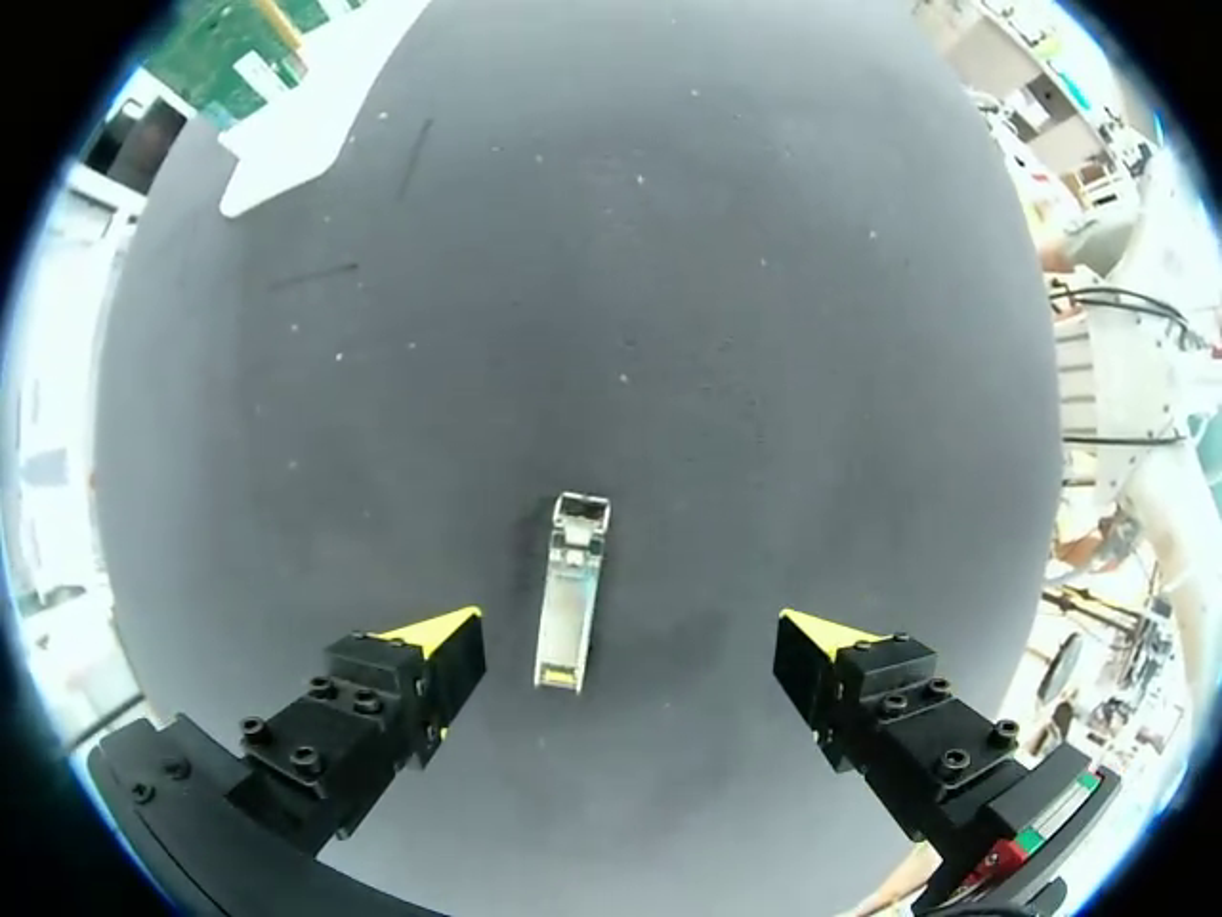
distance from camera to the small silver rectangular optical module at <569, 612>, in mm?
105
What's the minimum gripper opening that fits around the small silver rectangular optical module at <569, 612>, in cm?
1.4
